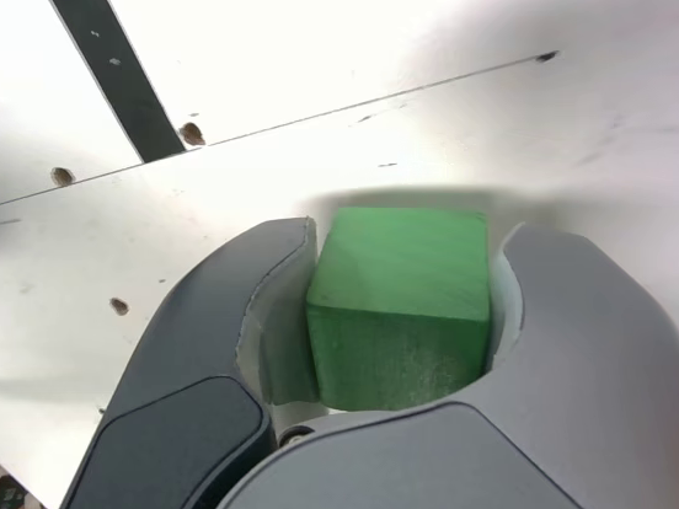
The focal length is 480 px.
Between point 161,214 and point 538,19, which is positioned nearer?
point 538,19

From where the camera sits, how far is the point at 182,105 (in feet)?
0.522

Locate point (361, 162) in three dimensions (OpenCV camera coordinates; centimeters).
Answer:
(0.7, -3.0, 15.8)

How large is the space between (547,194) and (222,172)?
10.8 centimetres

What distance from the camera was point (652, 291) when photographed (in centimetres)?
16.3

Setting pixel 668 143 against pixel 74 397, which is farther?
pixel 74 397

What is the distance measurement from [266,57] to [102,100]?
0.210 ft

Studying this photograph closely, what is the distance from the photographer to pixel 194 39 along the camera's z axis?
5.75 inches

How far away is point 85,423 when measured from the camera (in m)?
0.295

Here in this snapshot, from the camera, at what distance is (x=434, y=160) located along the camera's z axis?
0.501 feet

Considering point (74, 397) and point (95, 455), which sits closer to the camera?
point (95, 455)

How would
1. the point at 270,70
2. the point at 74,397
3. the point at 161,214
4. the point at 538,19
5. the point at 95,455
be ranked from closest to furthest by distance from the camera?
the point at 95,455
the point at 538,19
the point at 270,70
the point at 161,214
the point at 74,397

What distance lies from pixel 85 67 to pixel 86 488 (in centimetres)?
14.6

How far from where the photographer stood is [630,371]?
2.63 inches

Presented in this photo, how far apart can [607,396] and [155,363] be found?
0.067 m

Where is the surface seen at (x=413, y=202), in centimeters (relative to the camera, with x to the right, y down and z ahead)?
(2.5, -1.7, 16.2)

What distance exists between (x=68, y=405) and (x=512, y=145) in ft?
0.954

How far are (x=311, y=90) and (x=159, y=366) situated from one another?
0.101 meters

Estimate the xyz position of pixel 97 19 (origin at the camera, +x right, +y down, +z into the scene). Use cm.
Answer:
(-7.6, -7.4, 14.9)

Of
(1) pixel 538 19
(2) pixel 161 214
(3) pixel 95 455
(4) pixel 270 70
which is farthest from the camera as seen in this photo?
(2) pixel 161 214

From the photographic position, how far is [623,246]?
15.6 centimetres

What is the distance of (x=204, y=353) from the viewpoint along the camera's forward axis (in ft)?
0.259

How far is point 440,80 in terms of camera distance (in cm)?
13.9
